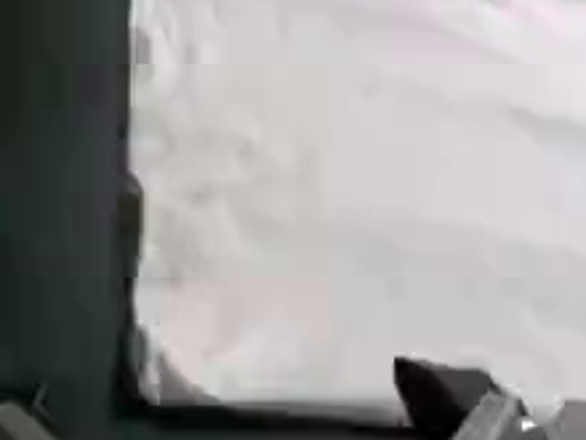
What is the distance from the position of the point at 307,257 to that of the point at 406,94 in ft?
0.515

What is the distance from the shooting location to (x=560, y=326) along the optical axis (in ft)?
1.157

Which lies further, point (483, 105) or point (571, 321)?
point (483, 105)

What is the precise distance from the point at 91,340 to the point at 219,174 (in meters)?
0.107

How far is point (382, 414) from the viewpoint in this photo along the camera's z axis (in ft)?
0.963

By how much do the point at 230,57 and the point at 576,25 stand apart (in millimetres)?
273

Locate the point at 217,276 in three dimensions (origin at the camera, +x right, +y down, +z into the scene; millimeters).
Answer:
(-28, 20, 320)

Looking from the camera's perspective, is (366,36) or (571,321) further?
(366,36)

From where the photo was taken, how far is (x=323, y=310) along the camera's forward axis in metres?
0.322

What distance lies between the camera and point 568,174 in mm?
446

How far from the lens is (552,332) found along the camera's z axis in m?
0.348

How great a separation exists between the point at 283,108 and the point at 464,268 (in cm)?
12.0

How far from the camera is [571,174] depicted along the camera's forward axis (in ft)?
1.465

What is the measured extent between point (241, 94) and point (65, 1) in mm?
117

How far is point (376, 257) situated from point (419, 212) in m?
0.044

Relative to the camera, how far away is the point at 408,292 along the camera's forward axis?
344 millimetres

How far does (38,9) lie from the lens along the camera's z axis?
17.43 inches

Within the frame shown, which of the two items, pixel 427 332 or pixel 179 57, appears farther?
pixel 179 57

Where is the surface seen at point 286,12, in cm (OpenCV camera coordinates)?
(-0.5, -12.2, 51.2)

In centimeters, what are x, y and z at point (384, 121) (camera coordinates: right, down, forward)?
(4.4, -4.9, 44.2)

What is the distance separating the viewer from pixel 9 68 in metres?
0.394
